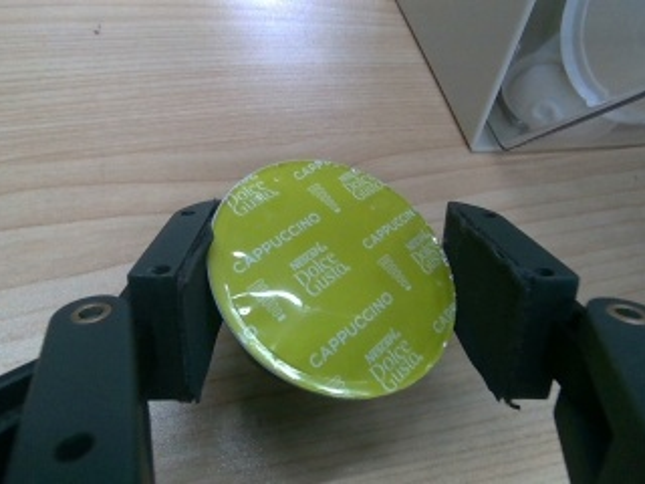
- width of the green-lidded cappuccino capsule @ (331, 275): 1.9 inches
